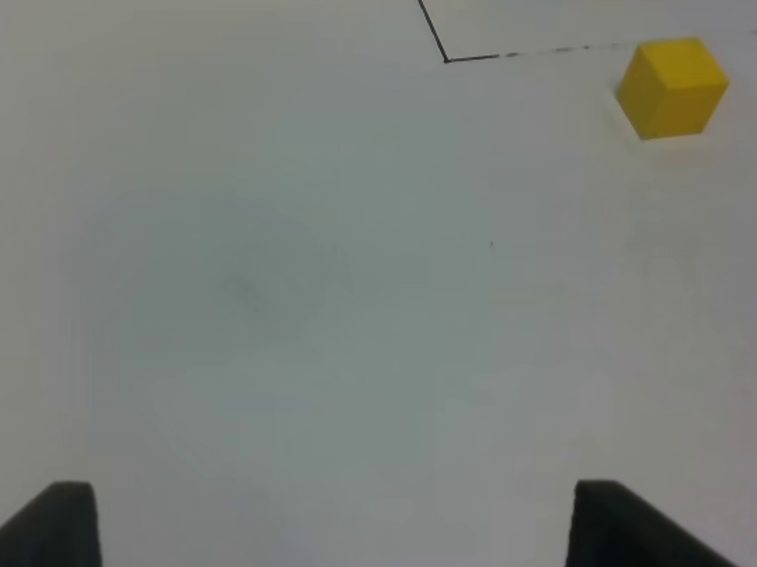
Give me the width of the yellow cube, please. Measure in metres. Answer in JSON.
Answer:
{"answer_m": 0.061}
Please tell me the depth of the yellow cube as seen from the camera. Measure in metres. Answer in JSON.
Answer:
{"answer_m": 0.450}
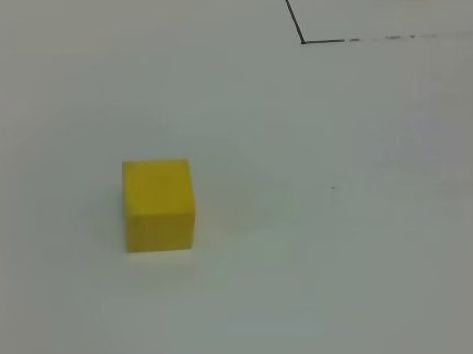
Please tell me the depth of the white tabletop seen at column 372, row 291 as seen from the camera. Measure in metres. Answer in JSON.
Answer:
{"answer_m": 0.396}
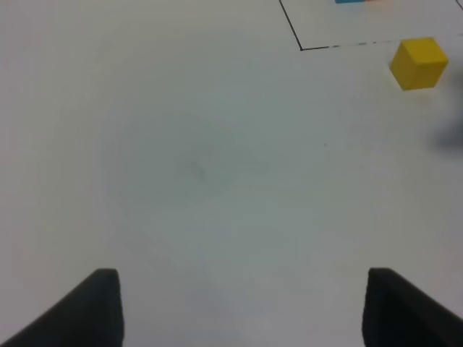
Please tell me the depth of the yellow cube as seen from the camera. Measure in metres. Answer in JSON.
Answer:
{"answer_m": 0.449}
